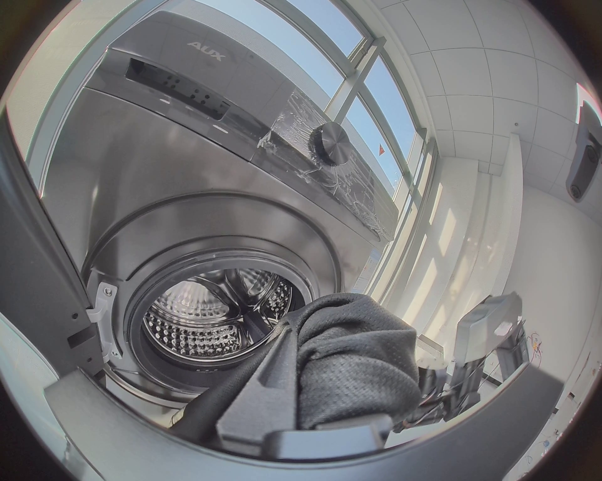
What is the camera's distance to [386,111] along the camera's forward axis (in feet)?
4.298

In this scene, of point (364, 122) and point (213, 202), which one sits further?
point (364, 122)

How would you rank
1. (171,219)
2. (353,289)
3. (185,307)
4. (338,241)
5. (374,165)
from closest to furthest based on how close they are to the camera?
(171,219), (338,241), (353,289), (185,307), (374,165)

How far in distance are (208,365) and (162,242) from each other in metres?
0.321

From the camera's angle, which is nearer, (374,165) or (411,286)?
(374,165)

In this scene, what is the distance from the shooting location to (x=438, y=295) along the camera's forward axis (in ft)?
5.693

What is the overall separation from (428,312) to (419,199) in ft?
5.259

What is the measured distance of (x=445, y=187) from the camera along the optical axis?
1.942 metres

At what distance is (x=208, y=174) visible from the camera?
13.9cm

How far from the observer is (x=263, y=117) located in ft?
0.452

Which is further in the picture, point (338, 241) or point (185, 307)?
point (185, 307)

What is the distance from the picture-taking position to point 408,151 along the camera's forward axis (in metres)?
1.838

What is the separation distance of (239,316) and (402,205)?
2.222 m

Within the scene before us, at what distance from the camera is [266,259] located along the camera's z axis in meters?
0.210

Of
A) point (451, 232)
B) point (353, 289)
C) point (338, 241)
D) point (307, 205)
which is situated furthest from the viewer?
point (451, 232)

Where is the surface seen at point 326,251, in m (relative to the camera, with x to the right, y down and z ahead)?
(0.044, 0.021, 0.275)

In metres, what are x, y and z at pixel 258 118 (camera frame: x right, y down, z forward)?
(-0.042, -0.120, 0.135)

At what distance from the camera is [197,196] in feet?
0.470

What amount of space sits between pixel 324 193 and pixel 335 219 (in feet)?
0.164

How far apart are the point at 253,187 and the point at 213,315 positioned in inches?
20.44

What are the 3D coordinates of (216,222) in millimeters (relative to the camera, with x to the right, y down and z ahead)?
(-93, -19, 166)

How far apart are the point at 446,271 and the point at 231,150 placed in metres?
2.655

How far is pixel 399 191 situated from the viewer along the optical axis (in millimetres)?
1914
